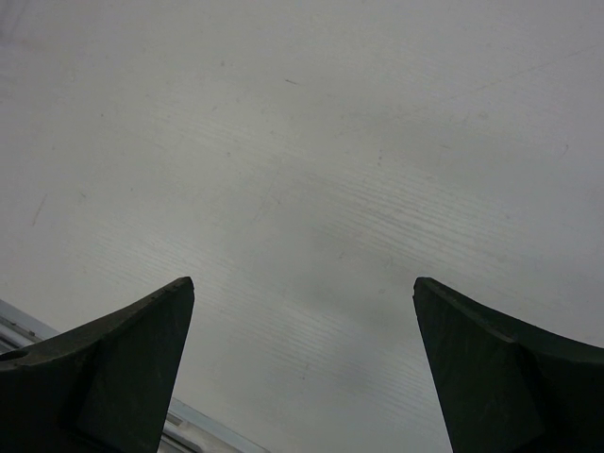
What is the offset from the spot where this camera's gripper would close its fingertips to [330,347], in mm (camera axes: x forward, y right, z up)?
(127, 20, -65)

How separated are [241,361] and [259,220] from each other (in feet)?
0.363

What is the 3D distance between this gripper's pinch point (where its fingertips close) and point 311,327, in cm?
14.0

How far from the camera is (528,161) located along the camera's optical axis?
0.865 ft

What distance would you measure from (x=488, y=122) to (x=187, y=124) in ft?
0.778

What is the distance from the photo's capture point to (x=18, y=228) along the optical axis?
331 millimetres

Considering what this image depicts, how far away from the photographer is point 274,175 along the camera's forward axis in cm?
29.4

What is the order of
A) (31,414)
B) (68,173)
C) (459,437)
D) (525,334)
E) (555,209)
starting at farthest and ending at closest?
(68,173) → (555,209) → (459,437) → (525,334) → (31,414)

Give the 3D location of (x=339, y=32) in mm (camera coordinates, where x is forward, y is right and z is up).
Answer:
(295, 26, 157)

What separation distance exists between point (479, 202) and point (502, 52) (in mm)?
114

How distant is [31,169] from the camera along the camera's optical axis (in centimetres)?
33.3

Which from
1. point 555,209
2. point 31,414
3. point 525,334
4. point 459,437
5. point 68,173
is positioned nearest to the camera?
point 31,414

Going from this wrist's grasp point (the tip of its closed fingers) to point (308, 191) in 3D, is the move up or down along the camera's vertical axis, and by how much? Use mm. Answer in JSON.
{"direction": "up", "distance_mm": 53}

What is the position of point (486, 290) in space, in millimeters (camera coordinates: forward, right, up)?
(261, 127, -43)

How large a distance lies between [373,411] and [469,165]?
0.631 feet

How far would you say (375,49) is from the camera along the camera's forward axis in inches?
11.37

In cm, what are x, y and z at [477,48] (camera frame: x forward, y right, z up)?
(27.6, 12.8, 13.6)

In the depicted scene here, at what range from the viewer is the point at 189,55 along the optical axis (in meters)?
0.316

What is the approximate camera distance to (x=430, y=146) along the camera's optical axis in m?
0.276

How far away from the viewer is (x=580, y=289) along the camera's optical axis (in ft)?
0.825

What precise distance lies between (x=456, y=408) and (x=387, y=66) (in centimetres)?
25.2

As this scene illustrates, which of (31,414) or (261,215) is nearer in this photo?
(31,414)

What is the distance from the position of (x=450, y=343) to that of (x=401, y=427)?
0.186 meters

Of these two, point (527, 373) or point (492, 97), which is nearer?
point (527, 373)

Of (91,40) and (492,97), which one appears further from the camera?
(91,40)

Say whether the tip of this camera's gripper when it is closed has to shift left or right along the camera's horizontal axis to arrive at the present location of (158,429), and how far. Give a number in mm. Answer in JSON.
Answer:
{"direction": "left", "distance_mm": 44}

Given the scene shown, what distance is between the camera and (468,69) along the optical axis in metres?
0.276
